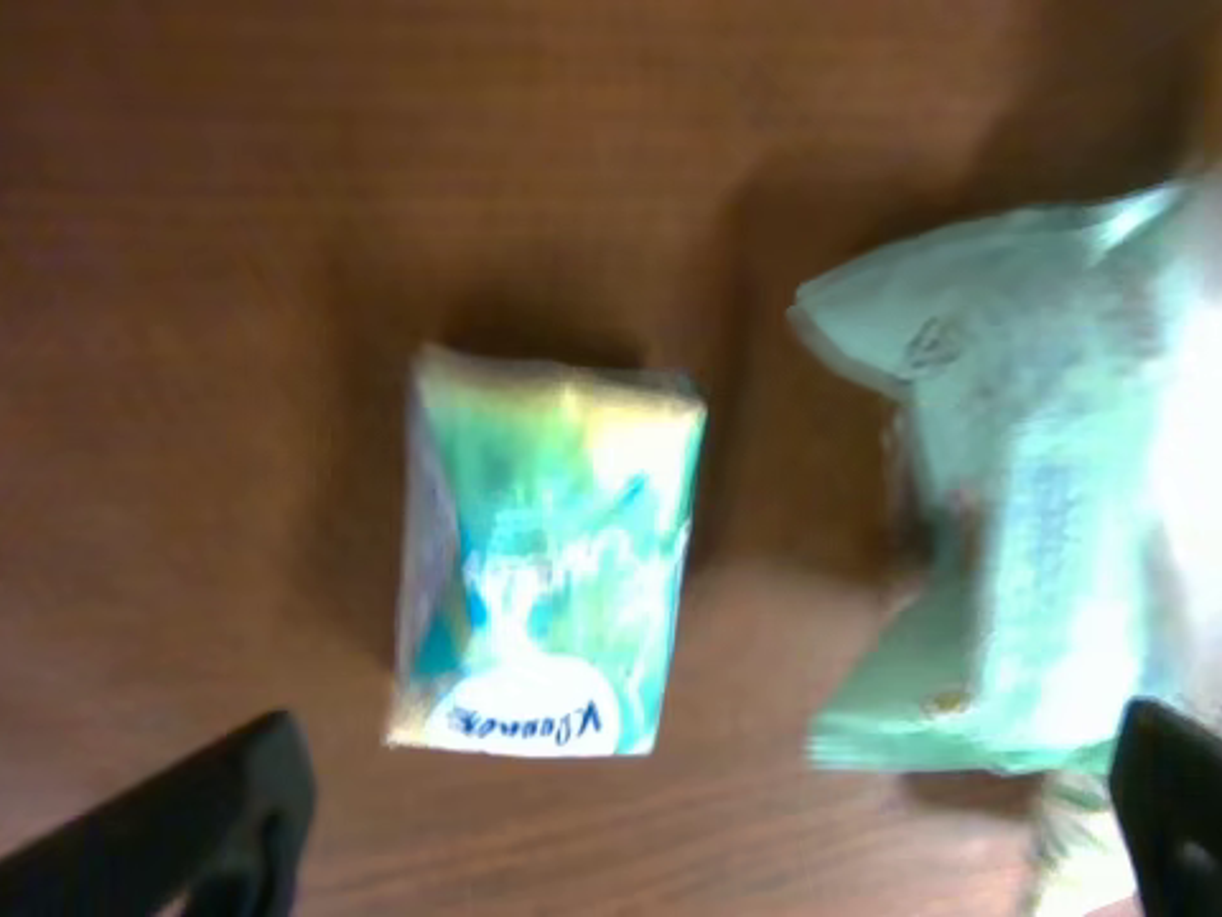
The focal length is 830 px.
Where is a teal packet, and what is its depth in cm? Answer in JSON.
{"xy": [996, 319], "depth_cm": 15.2}
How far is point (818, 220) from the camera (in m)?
0.178
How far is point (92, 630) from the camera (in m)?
0.166
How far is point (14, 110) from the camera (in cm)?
14.5
